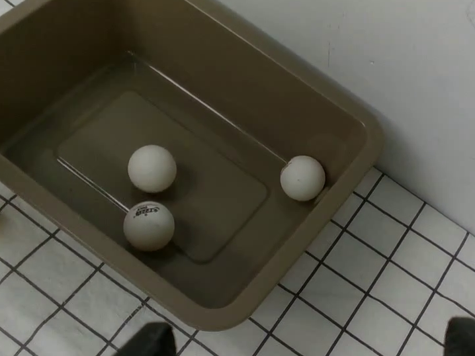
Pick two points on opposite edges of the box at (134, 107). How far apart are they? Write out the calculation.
Actual span: about 30.7 cm
Edge pixels: (9, 12), (311, 242)
Span in pixels = sqrt((311 - 9)^2 + (242 - 12)^2) = 380 px
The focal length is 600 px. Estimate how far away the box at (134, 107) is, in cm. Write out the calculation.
Distance = focal length * actual span / span in pixels = 600 * 30.7 / 380 = 48.5 cm
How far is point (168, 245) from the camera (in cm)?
50.9
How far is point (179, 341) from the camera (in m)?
0.473
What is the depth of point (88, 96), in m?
0.568
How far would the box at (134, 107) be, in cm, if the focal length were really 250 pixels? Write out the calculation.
Distance = focal length * actual span / span in pixels = 250 * 30.7 / 380 = 20.2 cm
